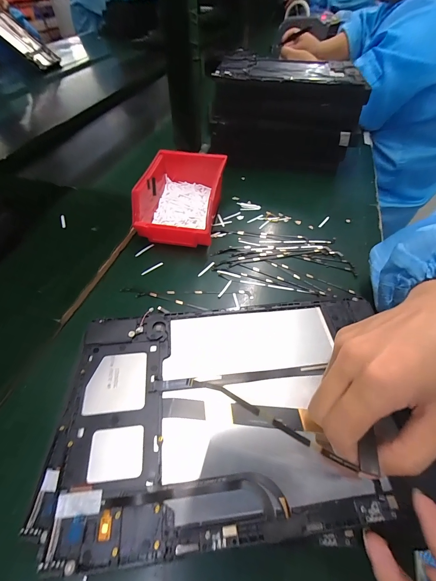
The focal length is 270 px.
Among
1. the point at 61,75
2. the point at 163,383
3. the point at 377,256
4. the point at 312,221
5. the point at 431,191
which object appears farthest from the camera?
the point at 61,75

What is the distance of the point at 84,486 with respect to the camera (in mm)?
153

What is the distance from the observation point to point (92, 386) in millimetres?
189

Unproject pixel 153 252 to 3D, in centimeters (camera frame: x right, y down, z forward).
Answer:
(-9.1, -5.3, 37.6)

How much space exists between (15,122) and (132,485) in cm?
162.8

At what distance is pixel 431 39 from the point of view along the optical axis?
49.4cm

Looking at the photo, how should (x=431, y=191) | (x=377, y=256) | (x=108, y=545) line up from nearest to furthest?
(x=108, y=545), (x=377, y=256), (x=431, y=191)

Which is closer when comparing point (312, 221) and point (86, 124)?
point (312, 221)

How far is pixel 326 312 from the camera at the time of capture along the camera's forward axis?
230 mm

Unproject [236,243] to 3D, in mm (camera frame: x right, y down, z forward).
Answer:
(26, -67, 385)

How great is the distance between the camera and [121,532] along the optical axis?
0.14 m

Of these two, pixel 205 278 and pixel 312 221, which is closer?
pixel 205 278

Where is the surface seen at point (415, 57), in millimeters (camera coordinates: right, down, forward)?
(376, -443, 508)

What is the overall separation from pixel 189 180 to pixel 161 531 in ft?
1.39

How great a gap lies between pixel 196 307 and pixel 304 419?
174 mm

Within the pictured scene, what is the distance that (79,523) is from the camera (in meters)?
0.14

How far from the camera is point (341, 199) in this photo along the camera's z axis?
1.508 feet

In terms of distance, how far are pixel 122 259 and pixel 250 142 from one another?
1.092ft

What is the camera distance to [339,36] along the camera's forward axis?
73.7 cm

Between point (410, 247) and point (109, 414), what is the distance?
0.25 metres

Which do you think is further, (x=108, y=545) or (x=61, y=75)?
(x=61, y=75)

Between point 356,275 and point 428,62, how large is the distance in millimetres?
492

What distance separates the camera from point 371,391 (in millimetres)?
133
